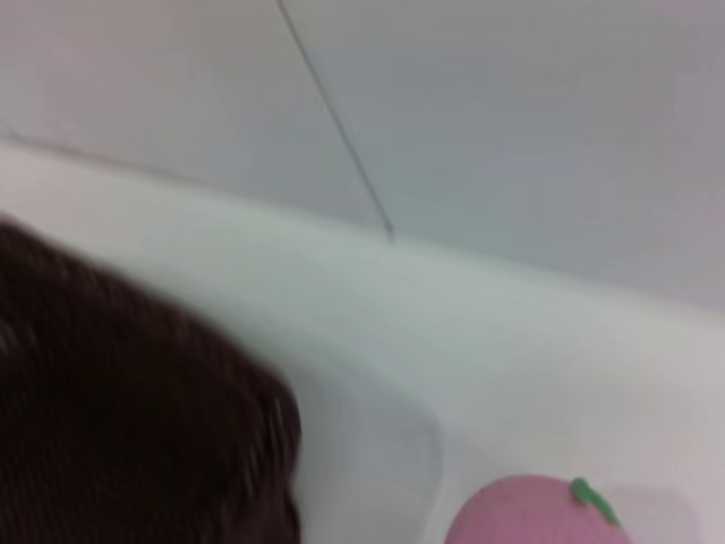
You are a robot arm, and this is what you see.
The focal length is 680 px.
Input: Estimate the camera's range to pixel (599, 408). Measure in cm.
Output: 42.7 centimeters
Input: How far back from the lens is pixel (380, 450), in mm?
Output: 455 millimeters
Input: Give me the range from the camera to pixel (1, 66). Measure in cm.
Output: 63.3 centimeters
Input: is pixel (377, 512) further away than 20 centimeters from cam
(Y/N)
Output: Y
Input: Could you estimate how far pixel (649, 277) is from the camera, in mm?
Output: 426 millimeters
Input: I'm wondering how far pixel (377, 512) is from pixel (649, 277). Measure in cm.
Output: 22.3 centimeters
